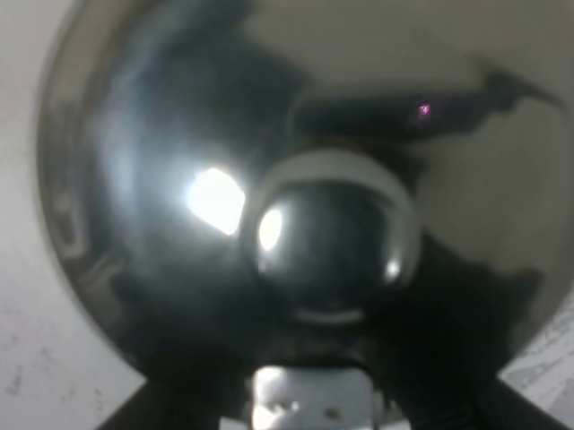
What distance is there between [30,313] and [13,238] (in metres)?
0.025

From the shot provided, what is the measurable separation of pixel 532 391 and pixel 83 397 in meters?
0.144

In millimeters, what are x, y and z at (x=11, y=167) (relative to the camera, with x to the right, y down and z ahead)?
(-80, -14, 159)

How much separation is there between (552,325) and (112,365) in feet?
0.455

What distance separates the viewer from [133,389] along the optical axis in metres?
0.177

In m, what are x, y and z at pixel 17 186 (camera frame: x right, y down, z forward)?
(-0.079, -0.008, 0.160)

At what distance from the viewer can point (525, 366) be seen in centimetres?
17.5

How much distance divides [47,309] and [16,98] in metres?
0.064

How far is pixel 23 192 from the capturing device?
0.161 m

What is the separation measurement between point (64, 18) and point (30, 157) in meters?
0.040

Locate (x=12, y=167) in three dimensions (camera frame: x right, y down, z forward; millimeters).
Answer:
(-80, -14, 159)

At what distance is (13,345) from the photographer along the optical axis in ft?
0.570

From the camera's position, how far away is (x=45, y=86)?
6.01 inches

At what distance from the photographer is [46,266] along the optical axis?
6.57 inches

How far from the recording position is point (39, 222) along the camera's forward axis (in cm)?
16.3

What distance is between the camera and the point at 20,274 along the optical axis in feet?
0.549

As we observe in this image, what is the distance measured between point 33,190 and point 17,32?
4.4cm

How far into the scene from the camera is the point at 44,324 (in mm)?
172
